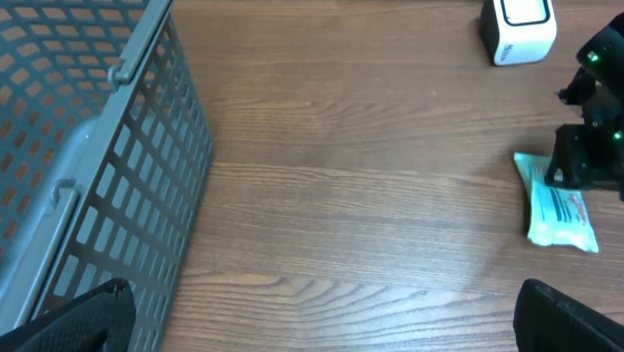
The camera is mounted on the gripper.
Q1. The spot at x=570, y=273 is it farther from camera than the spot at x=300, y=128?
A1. No

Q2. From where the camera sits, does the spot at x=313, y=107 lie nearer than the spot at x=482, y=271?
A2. No

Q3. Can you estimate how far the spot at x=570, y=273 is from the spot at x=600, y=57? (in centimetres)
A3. 26.8 cm

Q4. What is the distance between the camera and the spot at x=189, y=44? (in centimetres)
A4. 67.5 cm

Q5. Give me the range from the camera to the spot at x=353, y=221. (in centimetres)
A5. 49.4 cm

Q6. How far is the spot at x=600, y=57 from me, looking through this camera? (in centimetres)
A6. 31.3 cm

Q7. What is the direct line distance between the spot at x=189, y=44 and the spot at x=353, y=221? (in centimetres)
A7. 45.7 cm

